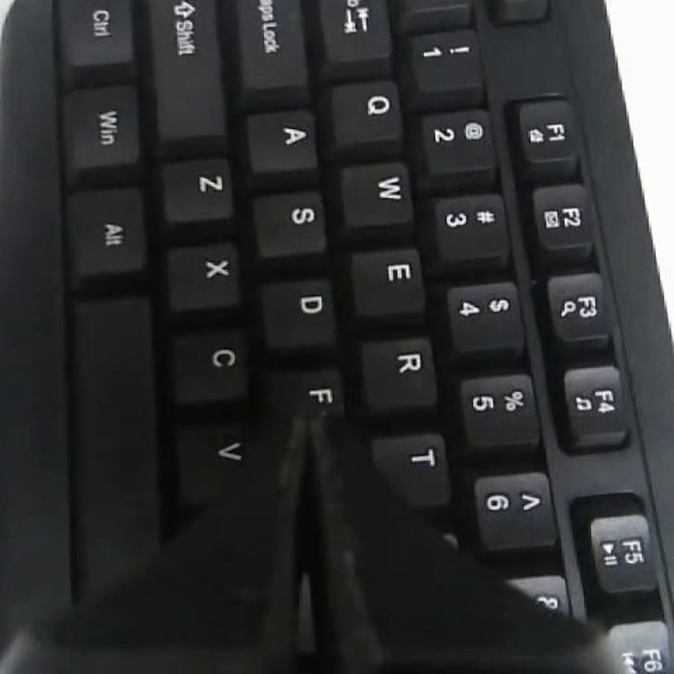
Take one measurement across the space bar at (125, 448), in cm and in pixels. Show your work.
Actual size ~ 1.6 cm
Edge pixels: (75, 450), (155, 448)
Size in the image = sqrt((155 - 75)**2 + (450 - 448)**2) = 80 px
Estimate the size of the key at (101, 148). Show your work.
Actual size ~ 2.2 cm
Edge pixels: (98, 90), (104, 185)
Size in the image = sqrt((104 - 98)**2 + (185 - 90)**2) = 95 px
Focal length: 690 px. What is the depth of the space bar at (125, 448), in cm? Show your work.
Depth = focal length * actual size / size in the image = 690 * 1.6 / 80 = 13.8 cm
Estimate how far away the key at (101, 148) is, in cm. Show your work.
Depth = focal length * actual size / size in the image = 690 * 2.2 / 95 = 16.0 cm
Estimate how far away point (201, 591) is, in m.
0.063
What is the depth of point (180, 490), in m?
0.136
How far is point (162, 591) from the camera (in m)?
0.063
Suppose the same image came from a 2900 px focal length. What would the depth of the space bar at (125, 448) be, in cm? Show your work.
Depth = focal length * actual size / size in the image = 2900 * 1.6 / 80 = 58.0 cm
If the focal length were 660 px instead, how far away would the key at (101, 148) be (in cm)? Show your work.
Depth = focal length * actual size / size in the image = 660 * 2.2 / 95 = 15.3 cm
